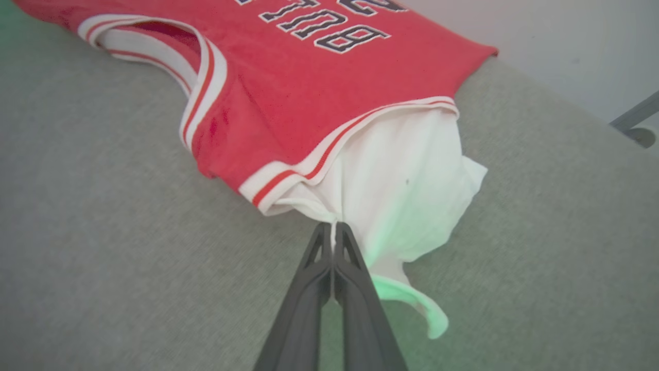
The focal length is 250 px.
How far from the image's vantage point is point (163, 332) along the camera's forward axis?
13.8 cm

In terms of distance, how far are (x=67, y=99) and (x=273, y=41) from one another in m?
0.161

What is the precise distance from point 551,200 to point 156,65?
1.068 ft

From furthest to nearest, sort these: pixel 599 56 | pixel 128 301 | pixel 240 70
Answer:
pixel 599 56
pixel 240 70
pixel 128 301

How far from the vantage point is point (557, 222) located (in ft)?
0.606

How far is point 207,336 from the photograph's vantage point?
138 mm

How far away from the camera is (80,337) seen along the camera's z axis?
136mm

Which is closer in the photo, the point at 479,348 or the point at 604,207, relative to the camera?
the point at 479,348

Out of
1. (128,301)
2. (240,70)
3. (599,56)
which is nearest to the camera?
(128,301)

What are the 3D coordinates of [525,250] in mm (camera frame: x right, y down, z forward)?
(136, 45, 172)

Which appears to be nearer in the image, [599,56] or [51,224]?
[51,224]

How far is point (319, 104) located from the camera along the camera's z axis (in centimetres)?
18.2

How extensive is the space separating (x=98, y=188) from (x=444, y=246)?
0.748ft

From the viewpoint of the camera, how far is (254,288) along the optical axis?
14.6cm

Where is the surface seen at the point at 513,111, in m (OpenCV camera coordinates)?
(0.164, -0.066, 0.222)

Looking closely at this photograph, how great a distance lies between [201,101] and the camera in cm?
15.6

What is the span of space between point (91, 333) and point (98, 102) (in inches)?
6.16

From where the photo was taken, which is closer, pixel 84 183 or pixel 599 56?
pixel 84 183

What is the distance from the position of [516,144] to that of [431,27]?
13.4 cm

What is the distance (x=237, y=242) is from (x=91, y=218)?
9.6cm

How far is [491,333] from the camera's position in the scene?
15.0cm

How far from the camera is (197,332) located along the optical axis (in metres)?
0.138

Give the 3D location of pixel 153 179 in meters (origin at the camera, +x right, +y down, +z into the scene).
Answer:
(-0.115, -0.004, 0.164)
